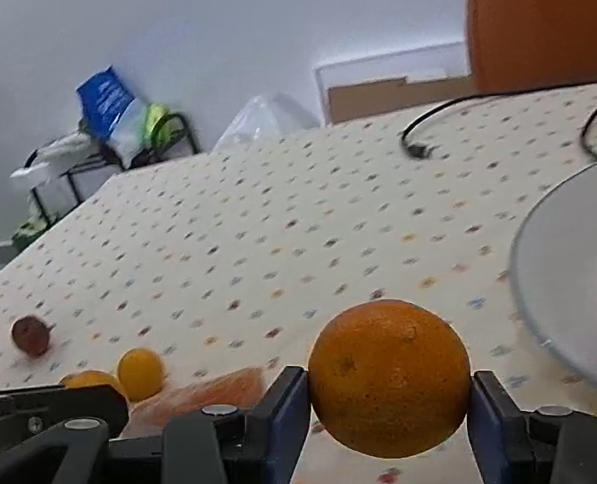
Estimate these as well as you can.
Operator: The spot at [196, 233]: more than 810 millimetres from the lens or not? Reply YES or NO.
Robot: NO.
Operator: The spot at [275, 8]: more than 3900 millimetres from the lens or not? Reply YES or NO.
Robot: NO.
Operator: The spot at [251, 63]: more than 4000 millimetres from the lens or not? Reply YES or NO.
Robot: NO.
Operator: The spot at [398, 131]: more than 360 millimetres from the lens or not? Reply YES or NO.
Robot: YES.
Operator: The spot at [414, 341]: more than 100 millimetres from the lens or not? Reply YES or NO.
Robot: YES.
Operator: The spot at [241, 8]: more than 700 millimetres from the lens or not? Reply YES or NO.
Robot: YES.
